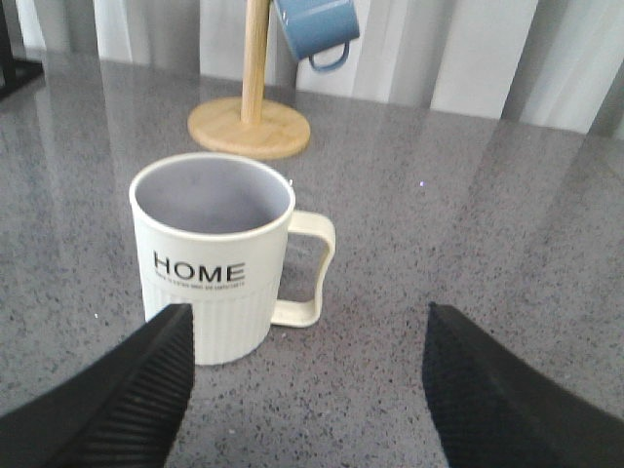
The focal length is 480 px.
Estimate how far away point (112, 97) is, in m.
0.553
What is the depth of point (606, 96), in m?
0.647
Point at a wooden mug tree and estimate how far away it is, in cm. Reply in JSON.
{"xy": [250, 126], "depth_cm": 51.5}
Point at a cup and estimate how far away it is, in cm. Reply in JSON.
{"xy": [215, 214], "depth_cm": 30.4}
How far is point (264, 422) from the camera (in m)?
0.255
